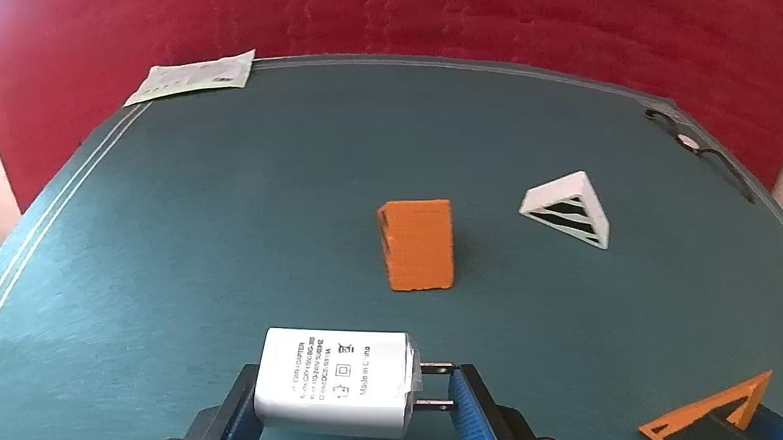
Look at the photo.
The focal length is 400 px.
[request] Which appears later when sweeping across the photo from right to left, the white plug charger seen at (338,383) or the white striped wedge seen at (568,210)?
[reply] The white plug charger.
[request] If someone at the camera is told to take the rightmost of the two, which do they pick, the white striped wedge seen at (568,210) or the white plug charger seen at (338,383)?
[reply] The white striped wedge.
